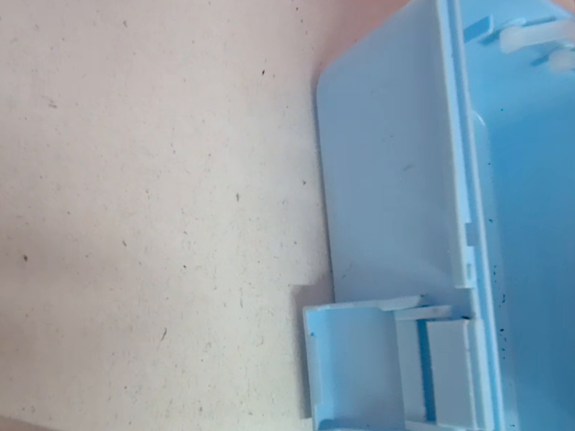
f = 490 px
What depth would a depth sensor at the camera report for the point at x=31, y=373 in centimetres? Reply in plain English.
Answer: About 13.2 cm from the camera.
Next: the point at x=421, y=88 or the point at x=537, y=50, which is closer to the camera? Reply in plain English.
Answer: the point at x=421, y=88
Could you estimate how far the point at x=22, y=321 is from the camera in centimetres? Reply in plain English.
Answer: Close to 13.3 cm.
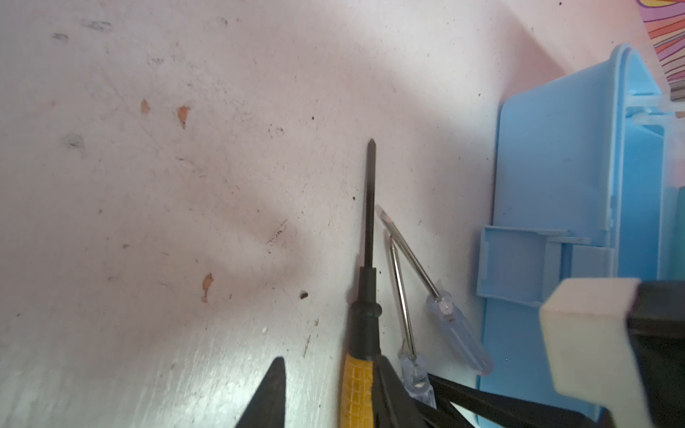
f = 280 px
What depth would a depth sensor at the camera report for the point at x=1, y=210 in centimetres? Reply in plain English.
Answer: About 7.7 cm from the camera.
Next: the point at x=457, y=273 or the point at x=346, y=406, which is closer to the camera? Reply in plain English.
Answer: the point at x=346, y=406
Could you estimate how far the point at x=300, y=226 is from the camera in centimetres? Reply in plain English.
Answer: Close to 13.3 cm.
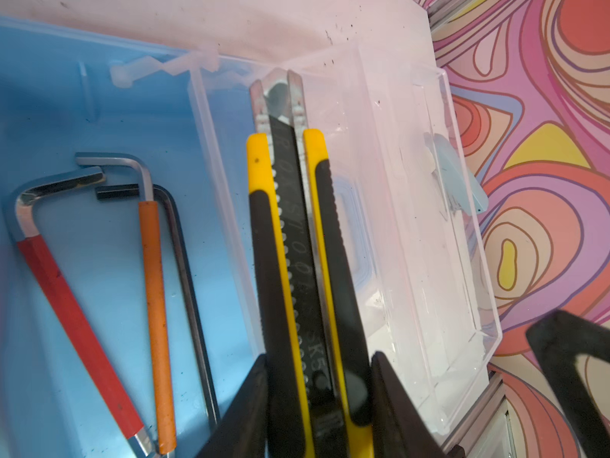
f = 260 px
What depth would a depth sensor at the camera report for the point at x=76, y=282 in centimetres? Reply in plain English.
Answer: About 16.6 cm from the camera.
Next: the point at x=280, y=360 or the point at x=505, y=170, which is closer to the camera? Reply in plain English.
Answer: the point at x=280, y=360
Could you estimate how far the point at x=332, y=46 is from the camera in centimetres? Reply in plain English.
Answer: Close to 33.2 cm.
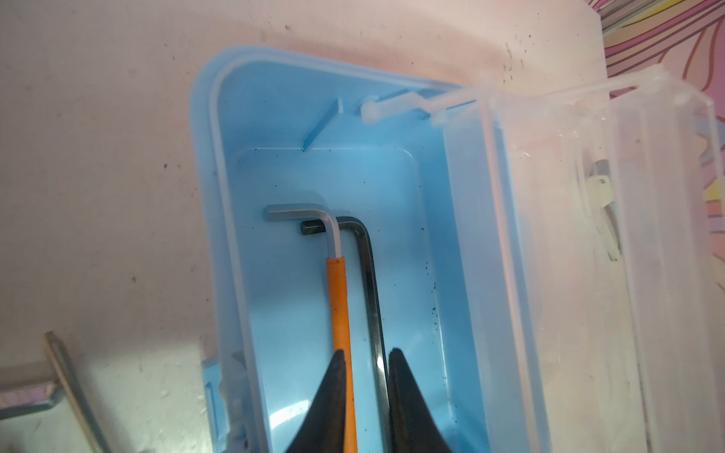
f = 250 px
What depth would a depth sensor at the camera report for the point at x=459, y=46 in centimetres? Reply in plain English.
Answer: About 25.1 cm from the camera.
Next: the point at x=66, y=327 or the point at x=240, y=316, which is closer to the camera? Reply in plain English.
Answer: the point at x=240, y=316
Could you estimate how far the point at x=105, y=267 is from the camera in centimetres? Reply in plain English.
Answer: Close to 11.4 cm.
